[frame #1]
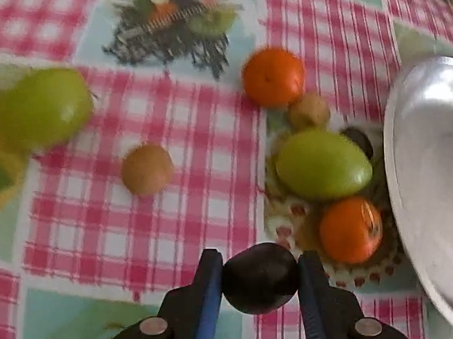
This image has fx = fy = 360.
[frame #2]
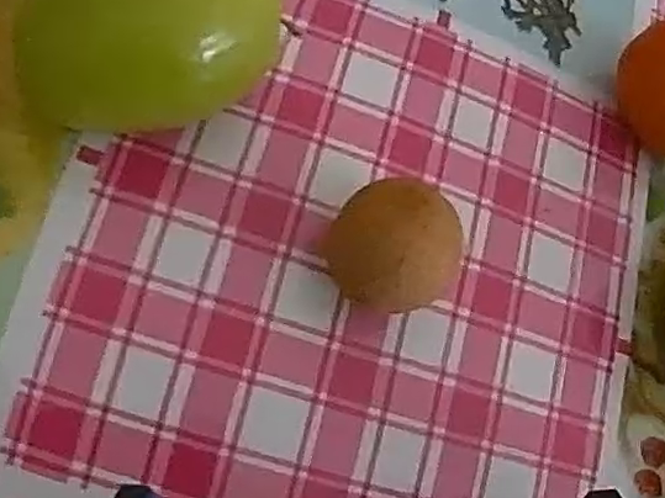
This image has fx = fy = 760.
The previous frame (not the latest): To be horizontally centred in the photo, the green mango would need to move left.
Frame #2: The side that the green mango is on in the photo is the left.
